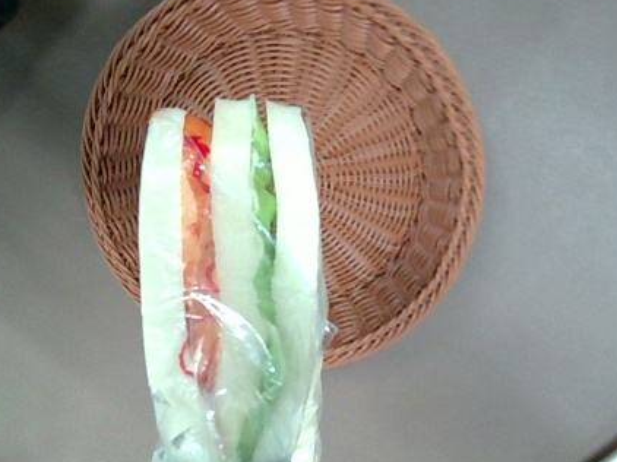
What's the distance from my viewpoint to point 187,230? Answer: about 133 mm
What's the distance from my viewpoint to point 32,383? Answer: about 548 mm
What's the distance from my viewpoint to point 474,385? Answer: about 497 mm
